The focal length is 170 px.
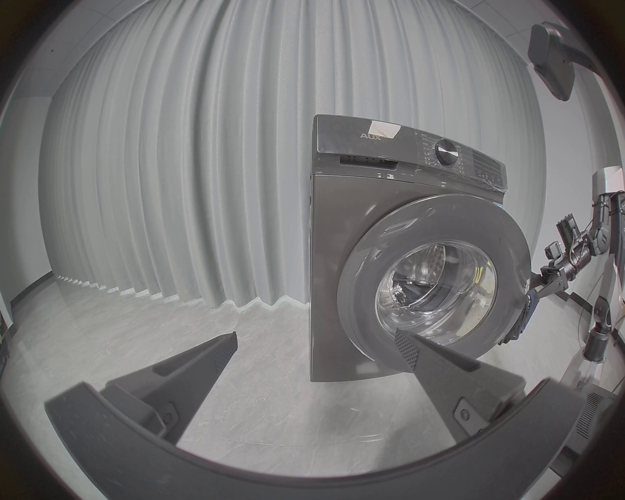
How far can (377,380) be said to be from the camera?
547 millimetres

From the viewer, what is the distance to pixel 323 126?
276 millimetres

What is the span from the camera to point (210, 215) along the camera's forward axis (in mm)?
828

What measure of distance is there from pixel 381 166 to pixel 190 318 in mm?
1161

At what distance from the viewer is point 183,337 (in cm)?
69.2

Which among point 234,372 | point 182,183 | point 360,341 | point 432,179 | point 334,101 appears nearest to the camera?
point 432,179

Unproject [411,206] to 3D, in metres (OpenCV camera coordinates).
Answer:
(0.197, -0.086, 0.299)

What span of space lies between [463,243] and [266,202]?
81.4cm

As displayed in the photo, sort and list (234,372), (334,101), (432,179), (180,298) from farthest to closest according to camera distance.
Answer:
(180,298), (334,101), (234,372), (432,179)

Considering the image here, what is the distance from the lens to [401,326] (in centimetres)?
43.9

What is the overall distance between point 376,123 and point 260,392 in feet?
2.881

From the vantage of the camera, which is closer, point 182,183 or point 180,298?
point 182,183

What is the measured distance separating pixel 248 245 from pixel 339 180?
2.464 feet

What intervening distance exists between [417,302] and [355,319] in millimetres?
268

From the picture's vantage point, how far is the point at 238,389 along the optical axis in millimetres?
500

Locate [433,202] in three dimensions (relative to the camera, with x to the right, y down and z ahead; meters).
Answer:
(0.250, -0.098, 0.296)

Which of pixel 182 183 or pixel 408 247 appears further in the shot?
pixel 182 183

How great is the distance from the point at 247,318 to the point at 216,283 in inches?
11.25

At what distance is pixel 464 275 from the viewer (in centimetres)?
38.2

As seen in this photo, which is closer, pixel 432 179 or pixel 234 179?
pixel 432 179

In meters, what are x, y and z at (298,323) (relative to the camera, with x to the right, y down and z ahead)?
(-0.072, 0.404, 0.879)

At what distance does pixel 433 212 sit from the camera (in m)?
0.307

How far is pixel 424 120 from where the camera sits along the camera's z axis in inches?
28.24
